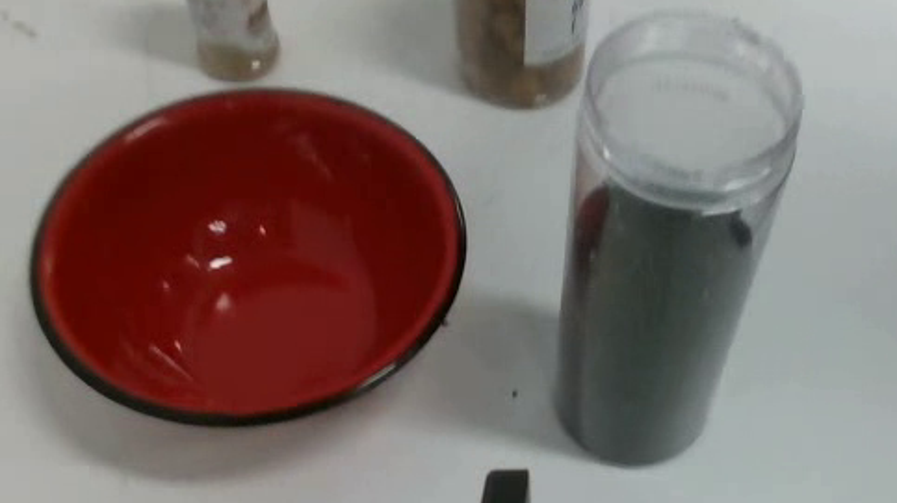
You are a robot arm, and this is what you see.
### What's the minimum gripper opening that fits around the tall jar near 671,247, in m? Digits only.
0.059

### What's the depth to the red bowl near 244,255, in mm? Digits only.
477

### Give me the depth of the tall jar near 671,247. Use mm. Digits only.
324

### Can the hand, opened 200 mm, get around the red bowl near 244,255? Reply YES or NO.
YES

